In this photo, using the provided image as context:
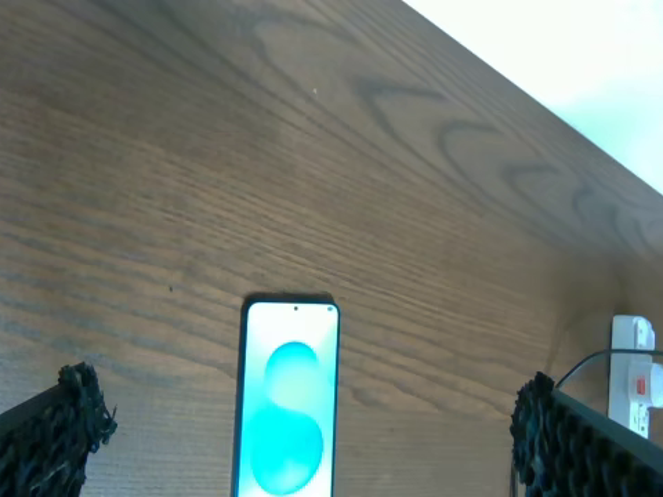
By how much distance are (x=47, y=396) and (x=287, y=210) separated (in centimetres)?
24.6

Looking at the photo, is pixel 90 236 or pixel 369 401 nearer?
pixel 90 236

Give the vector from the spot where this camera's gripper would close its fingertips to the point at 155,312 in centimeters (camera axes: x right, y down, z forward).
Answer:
(-10.0, 0.5, 16.8)

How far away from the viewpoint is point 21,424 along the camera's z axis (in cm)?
7.2

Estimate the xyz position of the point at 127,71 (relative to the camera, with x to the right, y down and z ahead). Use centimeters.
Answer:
(-12.2, -10.6, 26.2)

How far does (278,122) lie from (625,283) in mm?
546

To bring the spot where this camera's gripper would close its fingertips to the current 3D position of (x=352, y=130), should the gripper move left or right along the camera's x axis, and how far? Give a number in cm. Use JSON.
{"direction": "right", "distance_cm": 2.2}

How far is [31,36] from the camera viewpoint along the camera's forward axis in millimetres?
233

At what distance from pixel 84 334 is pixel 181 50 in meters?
0.184

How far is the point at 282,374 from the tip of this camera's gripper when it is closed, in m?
0.213

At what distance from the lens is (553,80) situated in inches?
18.92

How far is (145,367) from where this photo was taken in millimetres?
258

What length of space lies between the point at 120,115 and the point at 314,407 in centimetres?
22.7

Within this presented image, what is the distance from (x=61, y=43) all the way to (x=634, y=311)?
28.23 inches

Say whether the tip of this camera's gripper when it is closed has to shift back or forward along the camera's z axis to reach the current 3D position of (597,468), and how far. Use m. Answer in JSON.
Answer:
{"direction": "back", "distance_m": 0.022}

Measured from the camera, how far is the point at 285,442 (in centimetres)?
29.9

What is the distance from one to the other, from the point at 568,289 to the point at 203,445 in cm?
44.6

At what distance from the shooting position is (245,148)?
30.4 cm

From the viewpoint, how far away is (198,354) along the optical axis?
0.908 ft

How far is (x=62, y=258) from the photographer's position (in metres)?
0.237

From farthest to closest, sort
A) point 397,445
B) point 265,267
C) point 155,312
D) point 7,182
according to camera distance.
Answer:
1. point 397,445
2. point 265,267
3. point 155,312
4. point 7,182

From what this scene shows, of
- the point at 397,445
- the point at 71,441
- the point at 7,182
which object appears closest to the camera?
the point at 71,441

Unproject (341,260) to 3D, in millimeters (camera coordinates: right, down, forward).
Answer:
(7, 9, 346)

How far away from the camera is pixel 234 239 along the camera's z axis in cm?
29.5

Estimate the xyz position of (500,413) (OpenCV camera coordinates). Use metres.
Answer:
(0.166, 0.162, 0.448)

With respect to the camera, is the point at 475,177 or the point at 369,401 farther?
the point at 475,177

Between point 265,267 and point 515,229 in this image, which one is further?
point 515,229
